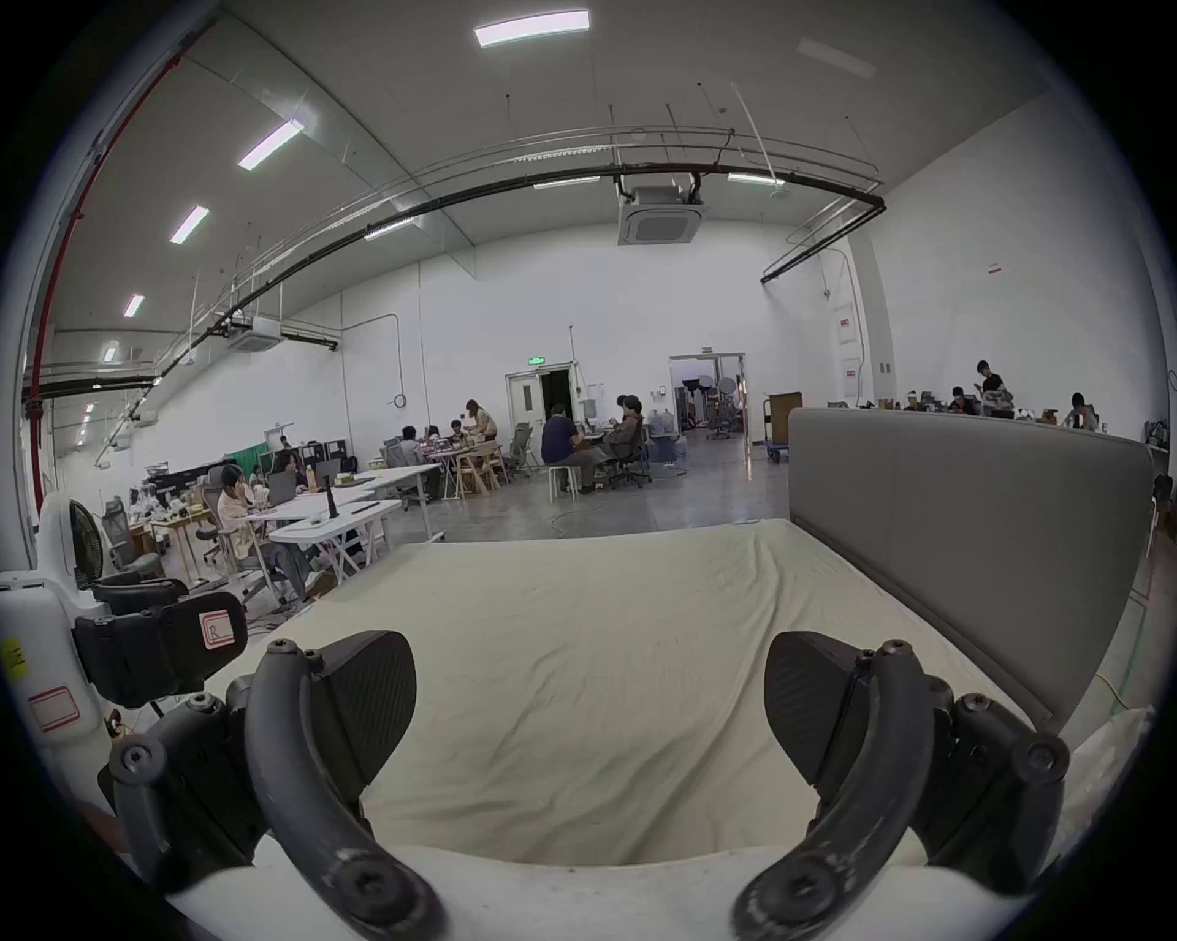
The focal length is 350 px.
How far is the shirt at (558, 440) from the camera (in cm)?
438.7
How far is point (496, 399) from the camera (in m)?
7.261
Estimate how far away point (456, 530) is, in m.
3.604
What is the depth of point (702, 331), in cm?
676.2
